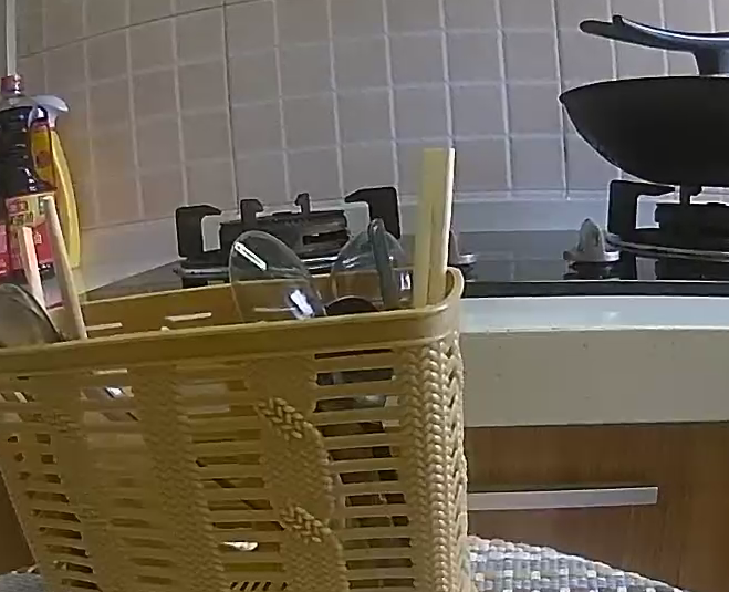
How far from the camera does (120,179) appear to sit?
960mm

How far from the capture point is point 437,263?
0.801 feet

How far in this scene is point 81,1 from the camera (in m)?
0.92

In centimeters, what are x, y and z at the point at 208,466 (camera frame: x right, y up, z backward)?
(-5.1, -5.4, -21.1)

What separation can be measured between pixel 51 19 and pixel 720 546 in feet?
3.56

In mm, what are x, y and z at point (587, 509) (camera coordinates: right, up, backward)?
(122, -113, -341)

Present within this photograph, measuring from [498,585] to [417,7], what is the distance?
783 mm

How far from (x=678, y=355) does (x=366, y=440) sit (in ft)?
0.62

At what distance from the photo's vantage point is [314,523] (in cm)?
21.0

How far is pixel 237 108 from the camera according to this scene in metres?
0.92

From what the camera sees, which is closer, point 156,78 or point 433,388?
point 433,388

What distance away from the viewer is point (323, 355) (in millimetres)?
196

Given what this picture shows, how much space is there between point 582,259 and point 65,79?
845mm

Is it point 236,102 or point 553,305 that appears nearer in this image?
point 553,305

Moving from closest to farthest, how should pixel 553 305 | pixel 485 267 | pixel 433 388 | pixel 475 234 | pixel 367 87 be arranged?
pixel 433 388, pixel 553 305, pixel 485 267, pixel 475 234, pixel 367 87

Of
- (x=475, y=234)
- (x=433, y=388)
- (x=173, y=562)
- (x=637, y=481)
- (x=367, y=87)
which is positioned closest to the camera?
(x=433, y=388)

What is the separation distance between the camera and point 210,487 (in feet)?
0.70

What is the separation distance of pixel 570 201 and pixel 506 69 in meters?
0.20

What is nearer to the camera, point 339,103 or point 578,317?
point 578,317

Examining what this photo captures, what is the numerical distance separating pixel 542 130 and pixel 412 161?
0.586ft

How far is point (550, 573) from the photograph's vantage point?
11.14 inches

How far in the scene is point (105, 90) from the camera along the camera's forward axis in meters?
0.94

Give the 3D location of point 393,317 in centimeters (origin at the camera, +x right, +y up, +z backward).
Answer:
(0.8, -0.6, -19.1)
